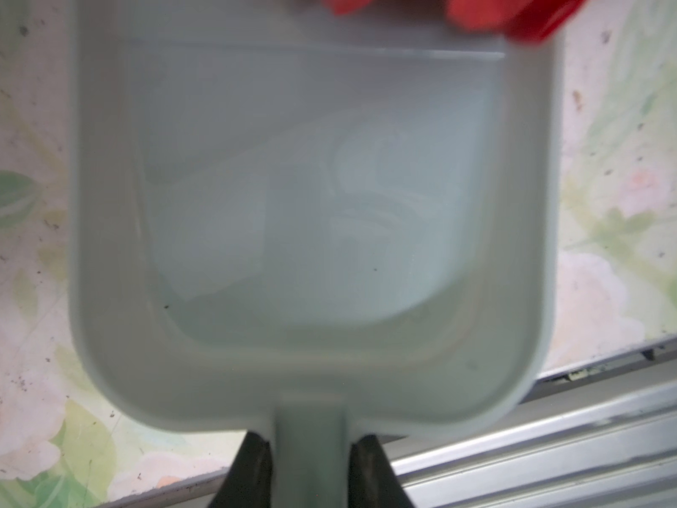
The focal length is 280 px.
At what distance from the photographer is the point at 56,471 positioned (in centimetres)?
14.3

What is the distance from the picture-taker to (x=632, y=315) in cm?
13.1

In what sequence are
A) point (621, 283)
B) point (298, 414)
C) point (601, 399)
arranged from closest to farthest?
point (298, 414)
point (621, 283)
point (601, 399)

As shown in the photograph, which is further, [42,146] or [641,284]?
[641,284]

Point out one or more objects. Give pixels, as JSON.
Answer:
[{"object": "dustpan", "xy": [310, 198]}]

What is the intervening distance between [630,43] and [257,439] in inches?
5.96

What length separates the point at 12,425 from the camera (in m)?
0.132

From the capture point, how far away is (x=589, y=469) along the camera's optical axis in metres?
0.164

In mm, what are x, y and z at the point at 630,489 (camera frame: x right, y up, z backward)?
(150, -114, -169)

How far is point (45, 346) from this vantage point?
11.8 centimetres

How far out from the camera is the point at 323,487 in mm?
69

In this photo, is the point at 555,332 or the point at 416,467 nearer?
the point at 555,332

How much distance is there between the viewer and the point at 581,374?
151 millimetres

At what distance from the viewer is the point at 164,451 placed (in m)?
0.142

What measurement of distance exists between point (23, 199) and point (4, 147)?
0.69 inches

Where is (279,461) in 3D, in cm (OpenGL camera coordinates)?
(-1.5, -4.8, -7.1)

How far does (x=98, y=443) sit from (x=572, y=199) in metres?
0.237

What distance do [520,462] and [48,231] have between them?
240 millimetres
